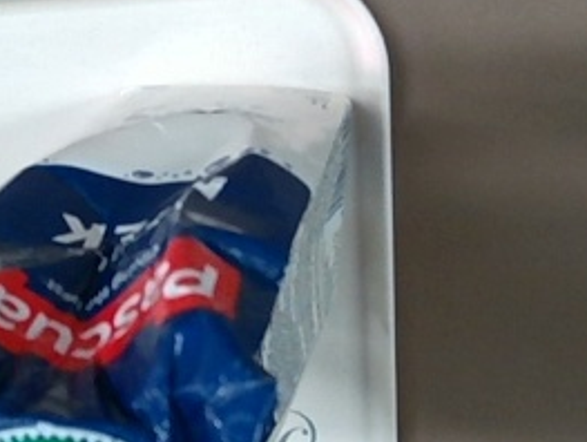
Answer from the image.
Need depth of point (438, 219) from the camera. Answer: ~28.9 cm
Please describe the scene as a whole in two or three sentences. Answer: A crumpled, glossy package in dark blue with a red band and white lettering lies on a white, tray-like surface with a rounded corner. The lettering appears upside down, and the edges of the package are clear or silvery. To the right is a plain, brownish-grey surface.
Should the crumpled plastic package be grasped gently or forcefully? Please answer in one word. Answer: Gently
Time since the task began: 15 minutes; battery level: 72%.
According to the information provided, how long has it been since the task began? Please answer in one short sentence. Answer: It has been 15 minutes since the task began.
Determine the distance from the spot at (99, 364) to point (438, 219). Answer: ~18.9 cm
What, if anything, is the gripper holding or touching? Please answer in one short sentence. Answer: No gripper is visible, and nothing is seen being held or touched by one.
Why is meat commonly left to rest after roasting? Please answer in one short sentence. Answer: Resting helps the meat retain its juices when it is carved.
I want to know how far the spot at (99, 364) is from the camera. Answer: ~11.7 cm
